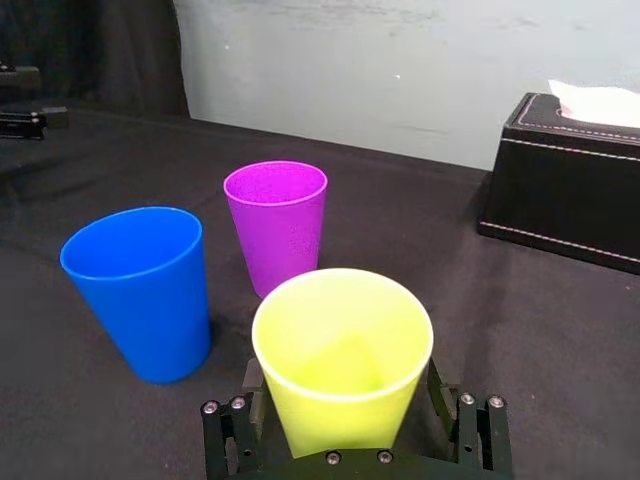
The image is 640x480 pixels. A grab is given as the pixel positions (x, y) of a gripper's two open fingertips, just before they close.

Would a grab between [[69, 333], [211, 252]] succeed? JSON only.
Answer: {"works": true}

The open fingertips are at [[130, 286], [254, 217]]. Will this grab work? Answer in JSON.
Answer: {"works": false, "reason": "blocked"}

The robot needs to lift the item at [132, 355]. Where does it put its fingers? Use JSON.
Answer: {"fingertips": [[57, 316], [228, 262]]}

